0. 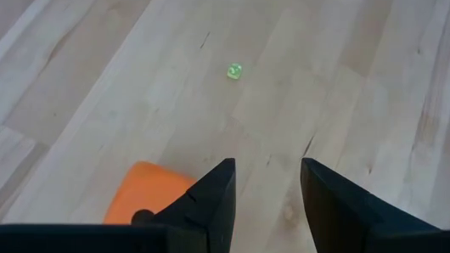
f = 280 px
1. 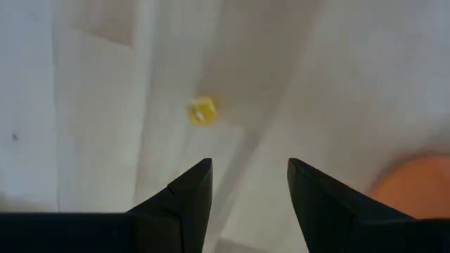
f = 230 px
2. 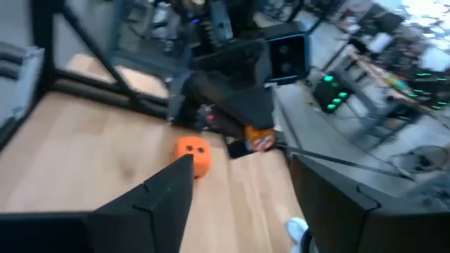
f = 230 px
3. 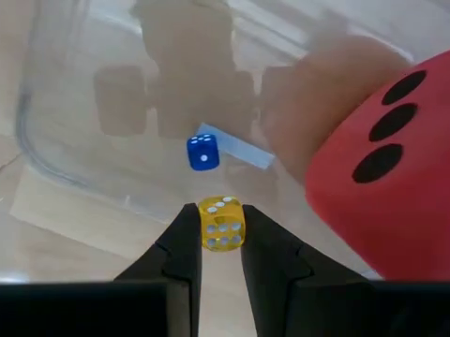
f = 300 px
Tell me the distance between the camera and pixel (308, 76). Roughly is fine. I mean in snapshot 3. 15cm
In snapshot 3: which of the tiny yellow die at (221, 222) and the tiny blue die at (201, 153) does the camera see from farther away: the tiny blue die
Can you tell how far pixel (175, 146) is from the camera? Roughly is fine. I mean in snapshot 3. 15cm
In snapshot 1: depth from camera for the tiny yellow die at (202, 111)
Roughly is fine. 15cm
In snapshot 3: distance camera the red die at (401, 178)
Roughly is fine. 9cm
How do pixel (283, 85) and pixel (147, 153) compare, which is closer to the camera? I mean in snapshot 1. pixel (283, 85)
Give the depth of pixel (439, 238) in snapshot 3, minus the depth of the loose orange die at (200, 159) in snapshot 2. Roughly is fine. -44cm
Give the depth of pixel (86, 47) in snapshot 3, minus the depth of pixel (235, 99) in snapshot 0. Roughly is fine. -18cm
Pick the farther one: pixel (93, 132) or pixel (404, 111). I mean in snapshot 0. pixel (404, 111)
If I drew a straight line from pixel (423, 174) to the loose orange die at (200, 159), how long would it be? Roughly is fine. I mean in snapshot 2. 414cm
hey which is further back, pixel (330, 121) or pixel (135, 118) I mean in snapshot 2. pixel (330, 121)
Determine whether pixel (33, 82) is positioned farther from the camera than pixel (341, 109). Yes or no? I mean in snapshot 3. no
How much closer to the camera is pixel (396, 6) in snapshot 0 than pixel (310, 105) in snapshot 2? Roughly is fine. 338cm
